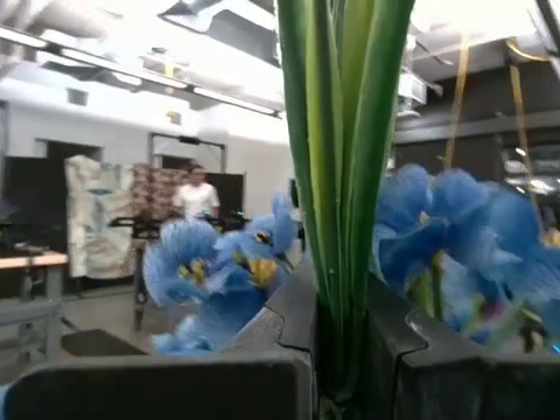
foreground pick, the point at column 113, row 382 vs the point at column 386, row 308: The point at column 113, row 382
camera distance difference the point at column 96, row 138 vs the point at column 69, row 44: 0.90 m
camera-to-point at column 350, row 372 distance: 0.08 m
